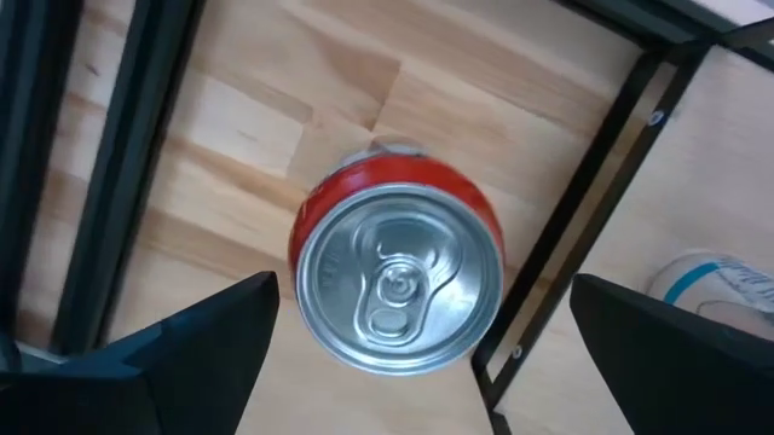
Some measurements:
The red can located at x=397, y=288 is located 0.011 meters from the end effector's fingertips.
